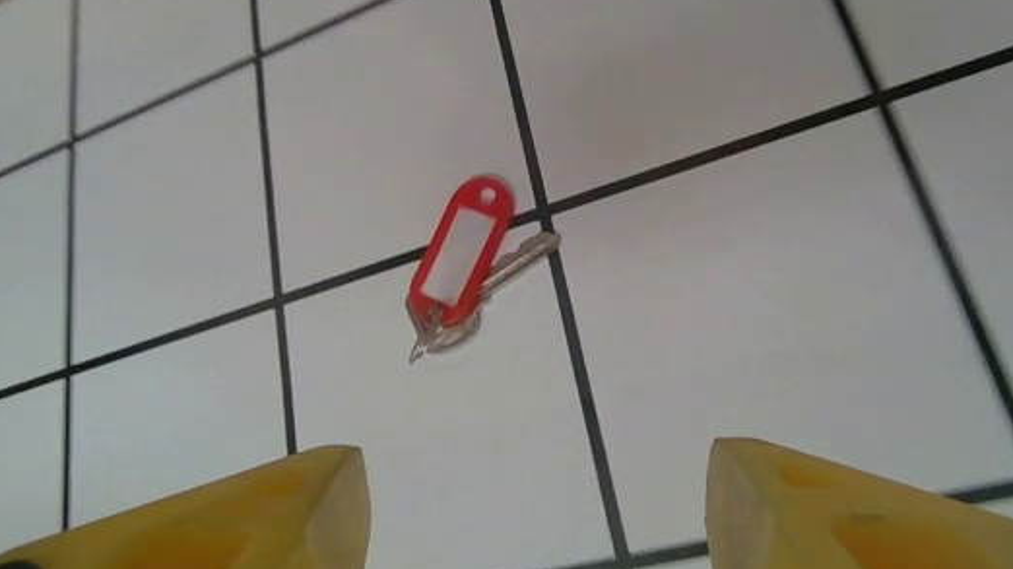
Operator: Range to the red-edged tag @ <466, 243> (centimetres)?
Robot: 24.1 centimetres
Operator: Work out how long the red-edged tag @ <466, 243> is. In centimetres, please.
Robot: 4.5 centimetres
